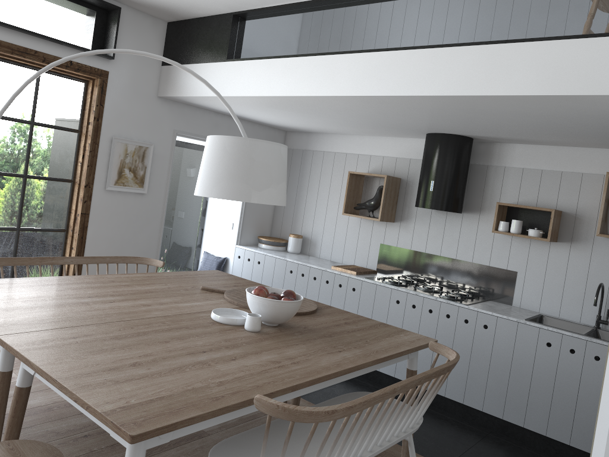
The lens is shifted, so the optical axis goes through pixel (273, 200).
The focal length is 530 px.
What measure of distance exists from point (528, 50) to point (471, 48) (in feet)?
1.02

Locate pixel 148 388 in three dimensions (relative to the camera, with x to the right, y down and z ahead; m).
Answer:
(-0.42, 0.64, 1.78)

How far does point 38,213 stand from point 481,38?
3580 millimetres

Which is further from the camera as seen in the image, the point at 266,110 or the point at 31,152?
the point at 266,110

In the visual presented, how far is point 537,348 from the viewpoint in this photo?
387 centimetres

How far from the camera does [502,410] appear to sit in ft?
13.1

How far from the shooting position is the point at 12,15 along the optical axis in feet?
13.1

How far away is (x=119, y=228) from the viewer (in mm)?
4803

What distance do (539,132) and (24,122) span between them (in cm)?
396

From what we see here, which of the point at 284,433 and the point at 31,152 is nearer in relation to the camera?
the point at 284,433

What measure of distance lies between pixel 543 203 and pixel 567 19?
208cm

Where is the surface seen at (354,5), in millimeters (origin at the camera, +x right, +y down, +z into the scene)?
(553, -1349, 3632)

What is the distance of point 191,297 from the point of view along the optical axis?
3.17 meters

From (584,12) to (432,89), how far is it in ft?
2.74

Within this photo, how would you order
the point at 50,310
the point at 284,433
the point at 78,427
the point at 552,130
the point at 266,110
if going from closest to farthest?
the point at 284,433 < the point at 50,310 < the point at 78,427 < the point at 552,130 < the point at 266,110

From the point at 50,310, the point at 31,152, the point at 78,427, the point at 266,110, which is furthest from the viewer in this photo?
the point at 266,110

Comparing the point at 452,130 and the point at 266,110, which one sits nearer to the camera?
the point at 452,130

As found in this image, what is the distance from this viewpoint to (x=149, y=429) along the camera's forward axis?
1.50 m

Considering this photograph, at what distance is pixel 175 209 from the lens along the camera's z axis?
6.01 m

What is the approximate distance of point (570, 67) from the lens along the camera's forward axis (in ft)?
8.72

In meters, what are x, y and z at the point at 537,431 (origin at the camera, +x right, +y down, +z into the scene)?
(1.92, 1.68, 3.83)

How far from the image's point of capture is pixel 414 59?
3220 mm

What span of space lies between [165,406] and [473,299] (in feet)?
11.7
